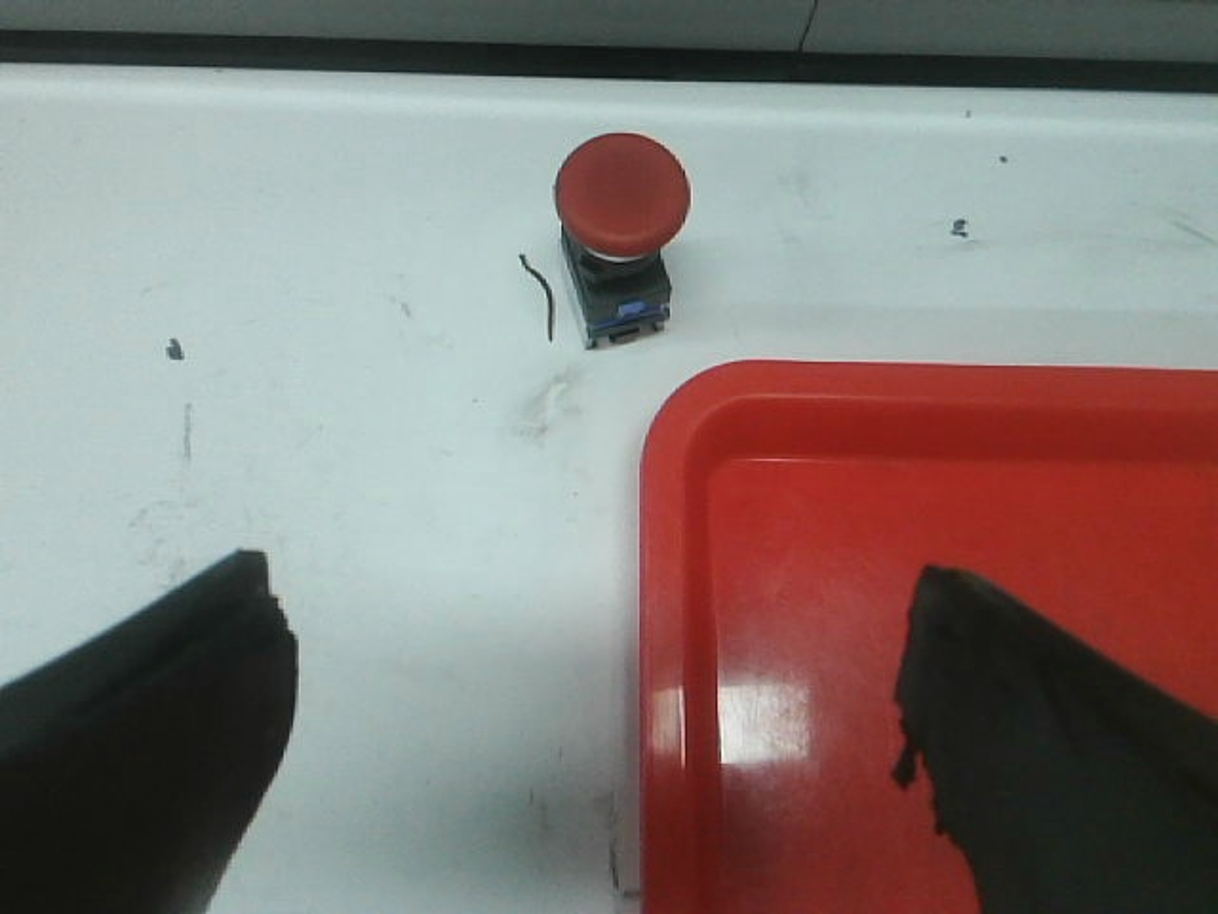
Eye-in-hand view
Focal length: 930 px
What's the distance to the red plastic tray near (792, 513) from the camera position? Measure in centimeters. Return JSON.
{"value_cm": 30.6}
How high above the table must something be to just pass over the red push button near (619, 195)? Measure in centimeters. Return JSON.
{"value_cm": 7.5}
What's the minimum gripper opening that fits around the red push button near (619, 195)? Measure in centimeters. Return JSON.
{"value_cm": 3.7}
